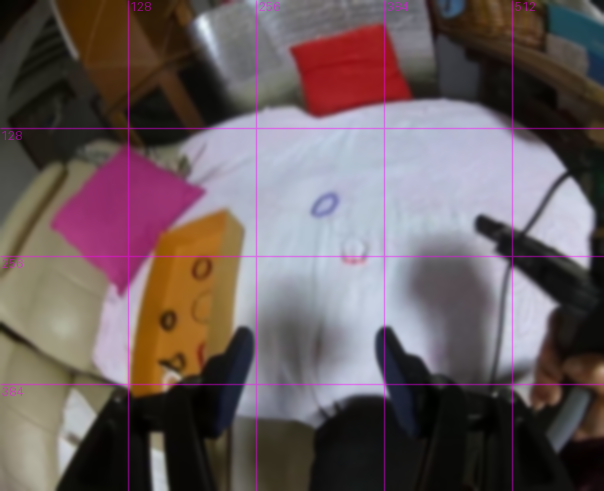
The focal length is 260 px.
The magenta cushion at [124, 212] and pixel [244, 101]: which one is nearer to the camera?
the magenta cushion at [124, 212]
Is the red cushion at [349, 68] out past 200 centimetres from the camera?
no
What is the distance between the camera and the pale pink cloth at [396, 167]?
about 49 centimetres
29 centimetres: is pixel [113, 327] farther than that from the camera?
yes
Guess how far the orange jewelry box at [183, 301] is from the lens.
about 46 centimetres
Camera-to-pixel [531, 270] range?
about 10 centimetres
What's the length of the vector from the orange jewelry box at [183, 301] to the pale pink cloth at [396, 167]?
about 51 centimetres
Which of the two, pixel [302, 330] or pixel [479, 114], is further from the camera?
pixel [479, 114]
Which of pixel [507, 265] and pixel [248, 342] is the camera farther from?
pixel [507, 265]
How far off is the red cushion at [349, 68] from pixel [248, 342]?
about 102 centimetres
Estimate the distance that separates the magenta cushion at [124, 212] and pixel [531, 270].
about 80 centimetres
